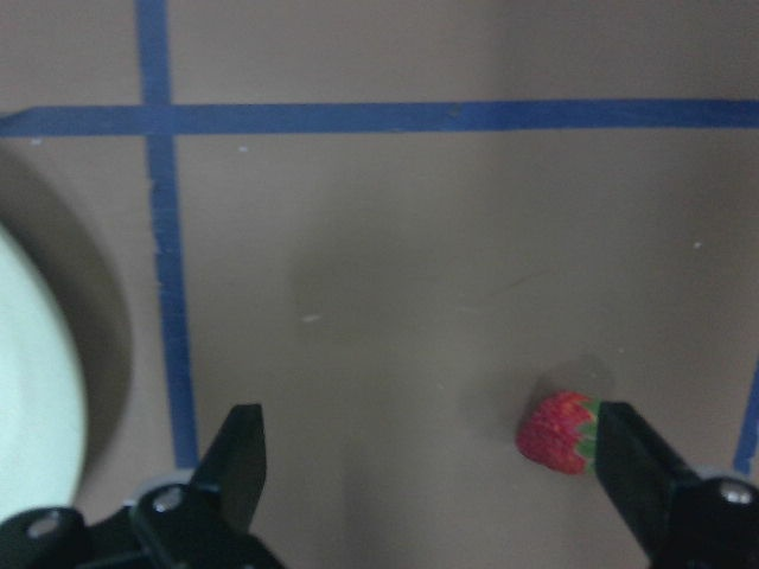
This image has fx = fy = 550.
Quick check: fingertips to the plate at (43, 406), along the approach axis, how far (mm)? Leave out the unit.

29

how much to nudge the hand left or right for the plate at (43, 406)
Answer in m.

0.133 to the left

